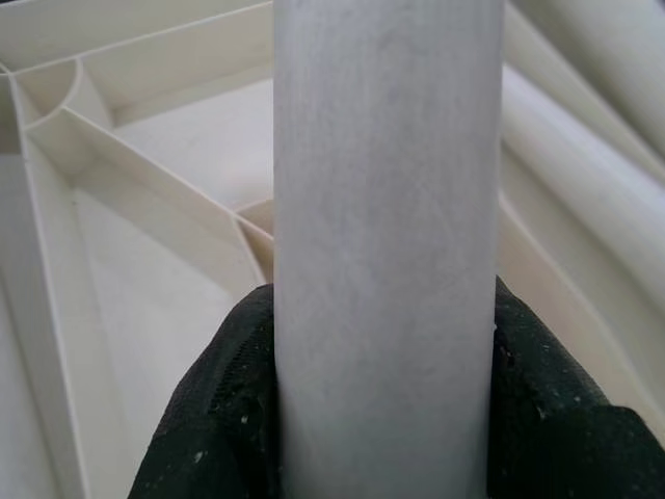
depth reading for pixel (246, 303) - 8 cm
viewer distance to pixel (145, 322) - 15 cm
pixel (481, 267) or pixel (120, 240) farther away - pixel (120, 240)
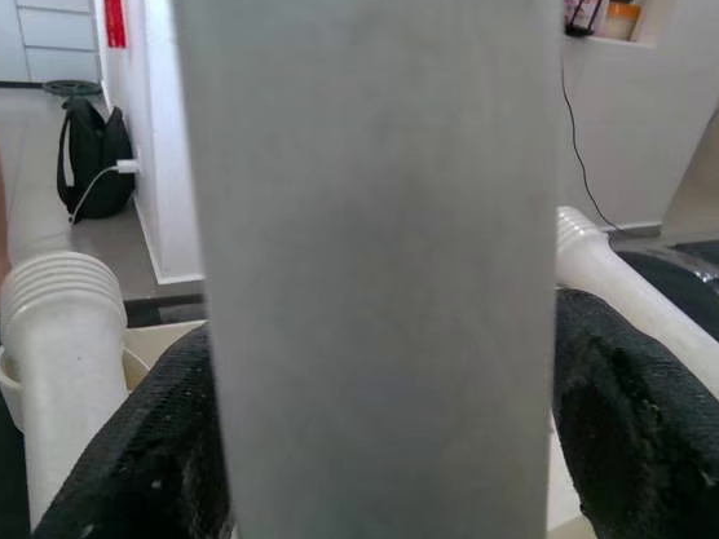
depth reading for pixel (470, 132) - 5 cm
viewer distance to pixel (709, 405) - 6 cm
pixel (583, 296) or pixel (643, 462) farther away - pixel (583, 296)
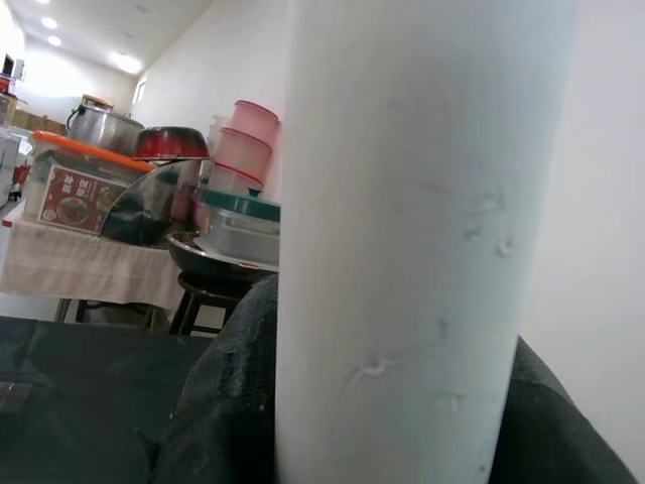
depth reading for pixel (53, 280) - 131 cm
viewer distance to pixel (588, 432) - 7 cm
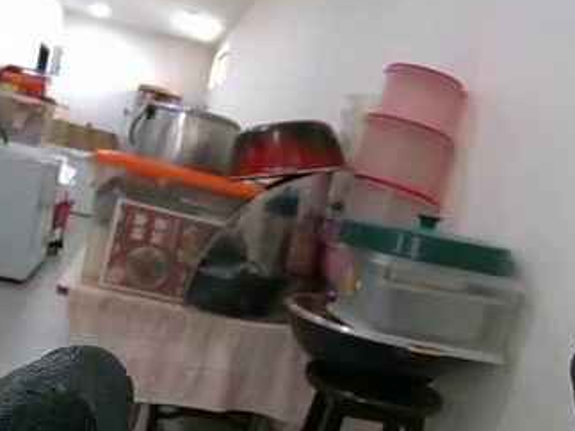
depth reading for pixel (177, 374) - 145 cm
viewer distance to pixel (129, 225) - 145 cm
